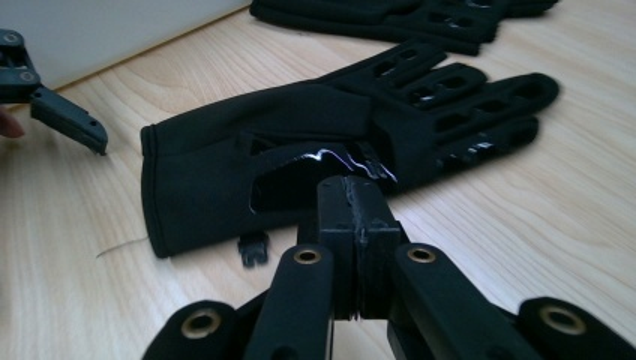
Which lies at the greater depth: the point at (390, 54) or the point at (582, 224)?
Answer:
the point at (390, 54)
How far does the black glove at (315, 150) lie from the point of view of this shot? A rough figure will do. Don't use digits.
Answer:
one hundred fifty-six millimetres
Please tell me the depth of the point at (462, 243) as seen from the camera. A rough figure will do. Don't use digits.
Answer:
one hundred forty-two millimetres
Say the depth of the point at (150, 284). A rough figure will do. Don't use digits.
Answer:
one hundred forty-five millimetres
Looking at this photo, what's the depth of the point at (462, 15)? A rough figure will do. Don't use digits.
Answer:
two hundred twenty-three millimetres
